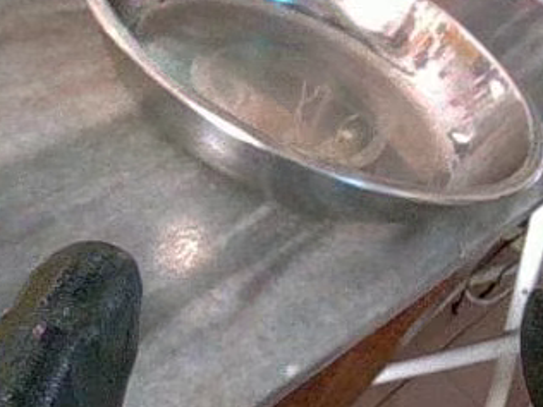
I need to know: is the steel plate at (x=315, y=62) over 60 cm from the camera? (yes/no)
No
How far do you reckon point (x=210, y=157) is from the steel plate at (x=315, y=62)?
8.5 cm
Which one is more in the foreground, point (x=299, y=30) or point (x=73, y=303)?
Point (x=73, y=303)
